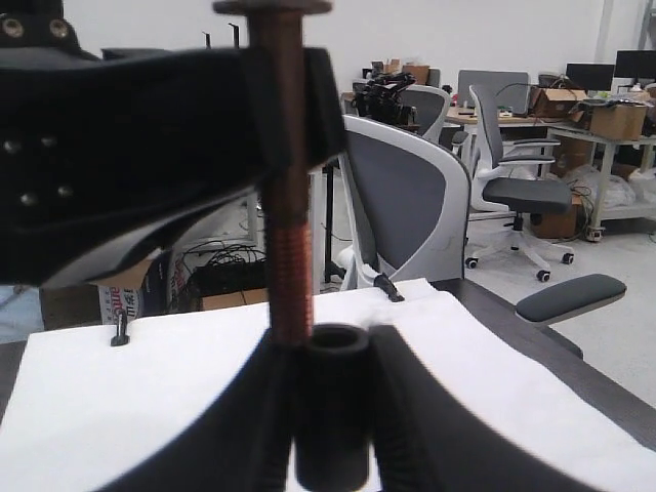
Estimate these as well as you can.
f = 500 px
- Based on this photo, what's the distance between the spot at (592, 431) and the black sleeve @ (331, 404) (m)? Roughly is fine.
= 0.53
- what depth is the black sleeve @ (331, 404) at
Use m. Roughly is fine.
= 0.10
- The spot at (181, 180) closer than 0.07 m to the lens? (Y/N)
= N
